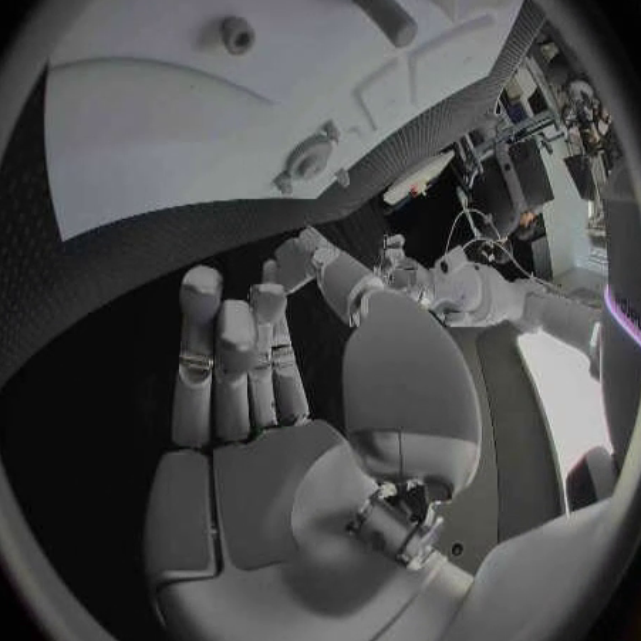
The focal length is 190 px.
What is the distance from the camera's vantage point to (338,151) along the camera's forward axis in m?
0.231

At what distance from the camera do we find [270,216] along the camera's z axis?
31.6cm

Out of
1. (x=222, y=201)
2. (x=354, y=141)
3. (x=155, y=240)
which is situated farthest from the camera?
(x=354, y=141)

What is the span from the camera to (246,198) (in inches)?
8.10

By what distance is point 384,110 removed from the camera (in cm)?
17.0

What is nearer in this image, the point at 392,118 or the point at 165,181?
the point at 165,181

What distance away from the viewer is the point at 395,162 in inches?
16.58

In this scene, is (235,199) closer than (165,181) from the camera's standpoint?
No

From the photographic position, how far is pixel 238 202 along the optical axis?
208 mm

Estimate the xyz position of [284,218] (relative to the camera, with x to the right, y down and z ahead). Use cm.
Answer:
(-7.1, -16.8, 36.6)

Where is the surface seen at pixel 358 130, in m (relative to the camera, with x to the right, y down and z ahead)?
(0.053, -0.200, 0.202)

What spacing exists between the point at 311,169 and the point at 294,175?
0.074ft

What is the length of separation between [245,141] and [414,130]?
334mm

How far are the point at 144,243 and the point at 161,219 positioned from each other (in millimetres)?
32

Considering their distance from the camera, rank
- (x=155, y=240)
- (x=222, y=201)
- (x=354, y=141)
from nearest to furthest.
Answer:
(x=155, y=240), (x=222, y=201), (x=354, y=141)

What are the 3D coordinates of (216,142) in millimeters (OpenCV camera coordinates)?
(-76, -106, 105)

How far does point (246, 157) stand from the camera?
0.142 meters

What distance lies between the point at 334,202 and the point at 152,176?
1.480ft

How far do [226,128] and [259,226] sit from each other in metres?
0.229

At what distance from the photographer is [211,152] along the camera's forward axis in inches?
4.34

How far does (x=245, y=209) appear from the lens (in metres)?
0.236

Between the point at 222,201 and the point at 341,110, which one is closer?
the point at 341,110

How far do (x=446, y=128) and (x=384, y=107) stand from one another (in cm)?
33.7
